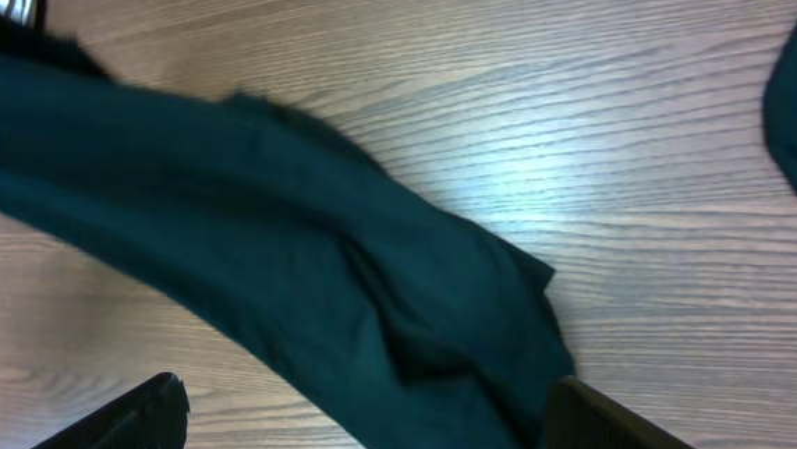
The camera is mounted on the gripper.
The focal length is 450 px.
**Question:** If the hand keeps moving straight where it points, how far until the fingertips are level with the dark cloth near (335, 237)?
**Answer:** 0.271 metres.

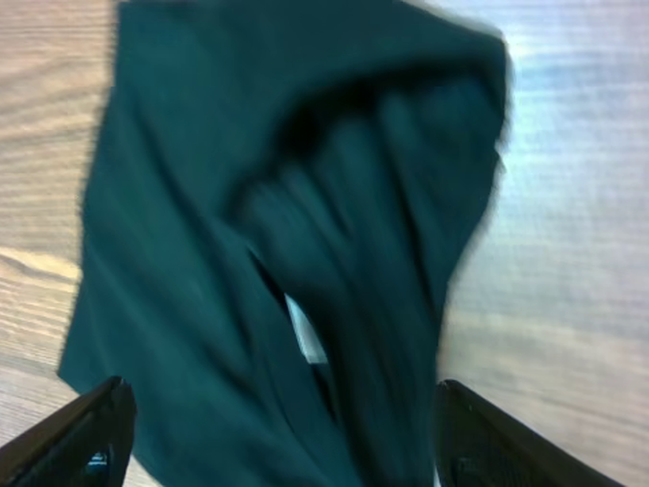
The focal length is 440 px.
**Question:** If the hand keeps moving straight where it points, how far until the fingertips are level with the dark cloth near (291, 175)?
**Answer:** 0.150 metres.

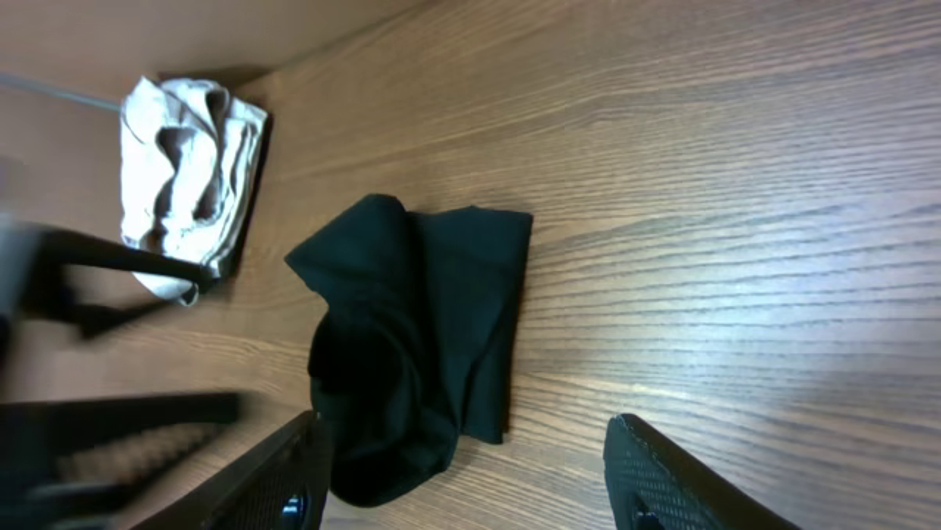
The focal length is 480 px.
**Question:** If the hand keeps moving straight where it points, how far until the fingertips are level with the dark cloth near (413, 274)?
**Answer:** 0.285 metres.

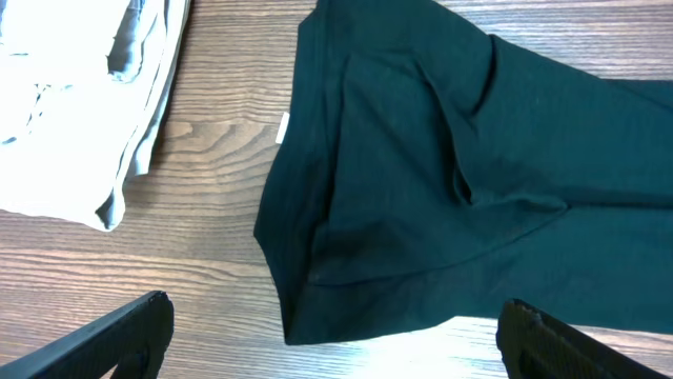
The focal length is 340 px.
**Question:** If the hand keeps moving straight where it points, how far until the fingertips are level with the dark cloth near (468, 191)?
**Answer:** 0.175 metres.

